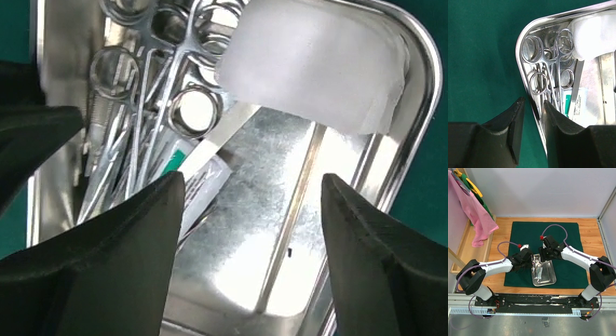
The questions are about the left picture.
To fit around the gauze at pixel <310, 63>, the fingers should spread 5 cm.
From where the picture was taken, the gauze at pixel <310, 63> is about 18 cm away.
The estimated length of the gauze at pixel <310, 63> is 8 cm.
